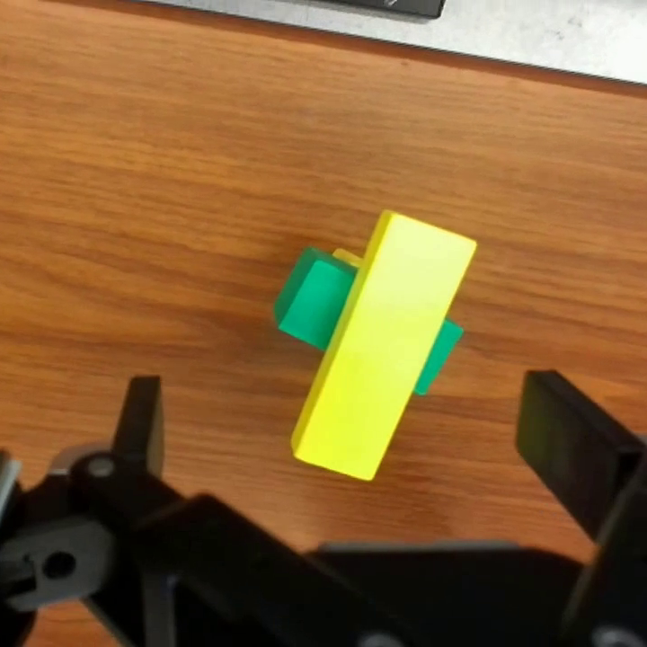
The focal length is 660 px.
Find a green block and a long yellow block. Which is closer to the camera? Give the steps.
Green block: at (314, 295), depth ~ 23.1 cm
Long yellow block: at (417, 257), depth ~ 20.7 cm
Depths: 20.7 < 23.1
Closer: long yellow block
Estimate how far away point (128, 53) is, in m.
0.266
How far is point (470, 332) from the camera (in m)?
0.298
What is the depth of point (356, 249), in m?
0.287
